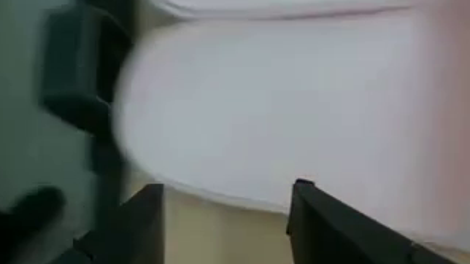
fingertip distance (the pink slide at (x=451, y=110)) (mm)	105
